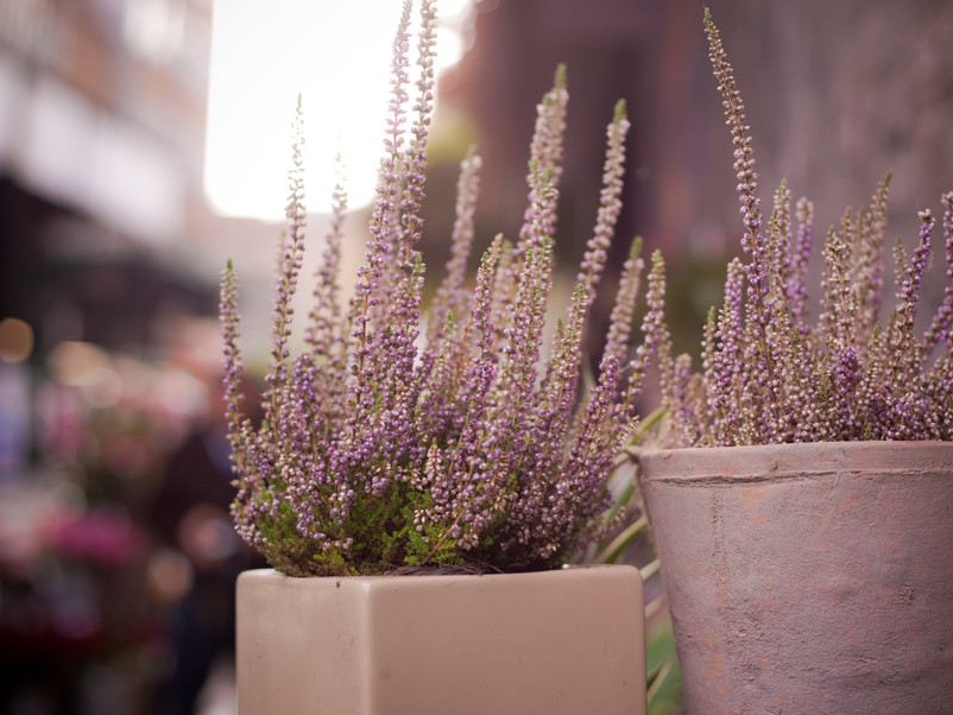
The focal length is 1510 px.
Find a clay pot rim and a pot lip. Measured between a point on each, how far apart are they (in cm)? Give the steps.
Clay pot rim: at (824, 459), depth ~ 54.8 cm
Pot lip: at (441, 577), depth ~ 55.7 cm
Offset in the image plane ~ 14.7 cm
Depth offset = 55.7 - 54.8 = 0.9 cm
Straight-line distance = sqrt(offset in the image plane**2 + depth offset**2) = sqrt(14.7**2 + 0.9**2) = 14.7 cm
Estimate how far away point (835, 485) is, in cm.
54.7
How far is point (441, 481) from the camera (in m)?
0.57
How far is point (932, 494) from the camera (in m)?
0.55
